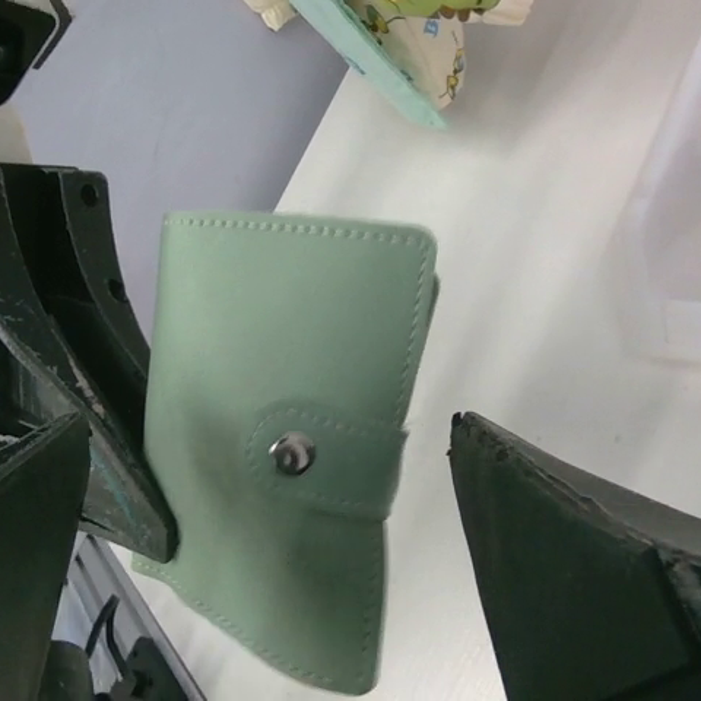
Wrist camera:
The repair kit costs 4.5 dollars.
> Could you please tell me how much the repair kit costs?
The repair kit costs 4.5 dollars.
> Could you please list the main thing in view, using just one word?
Wallet
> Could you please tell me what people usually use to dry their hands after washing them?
A towel
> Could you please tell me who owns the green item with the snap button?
Can't tell from the photo
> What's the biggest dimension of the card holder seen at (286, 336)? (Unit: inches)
Approx. 4.1 inches
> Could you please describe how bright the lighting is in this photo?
Fairly bright
